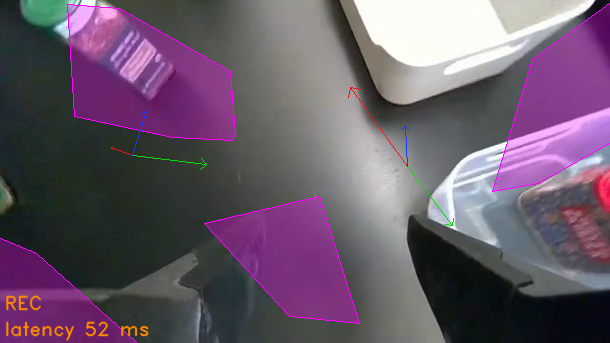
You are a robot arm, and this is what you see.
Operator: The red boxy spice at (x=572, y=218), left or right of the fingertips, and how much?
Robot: 157 mm to the right, more or less.
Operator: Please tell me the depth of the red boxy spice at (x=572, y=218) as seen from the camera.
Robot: About 197 mm from the camera.
